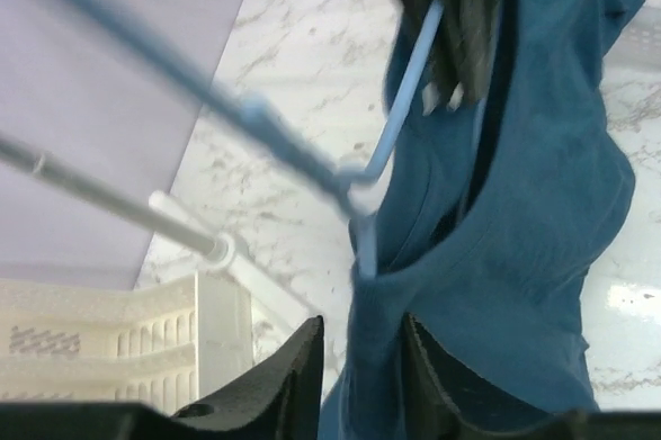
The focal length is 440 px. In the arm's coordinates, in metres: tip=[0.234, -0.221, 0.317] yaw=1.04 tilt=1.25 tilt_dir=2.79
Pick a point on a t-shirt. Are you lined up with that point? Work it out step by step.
T-shirt: pixel (446, 279)
Where the gripper would land if lowered vertically: (517, 384)
Error right in the picture ≈ 0.023 m (measured parallel to the ground, though from here the point appears left of the landing spot)
Error up in the picture ≈ 0.020 m
Picture right, in the arm's axes = (cos(yaw), sin(yaw)) = (cos(1.04), sin(1.04)) = (0.506, 0.862)
Picture up, in the arm's axes = (-sin(yaw), cos(yaw)) = (-0.862, 0.506)
Move = error right × picture right + error up × picture up = 0.023 × (0.506, 0.862) + 0.020 × (-0.862, 0.506) = (-0.006, 0.030) m
Target = tip + move = (0.234, -0.221) + (-0.006, 0.030) = (0.228, -0.191) m
Distance to move = √((-0.006)² + 0.030²) = 0.031 m
Lined up (within 0.02 m)? 0.031 ≥ 0.02, so no
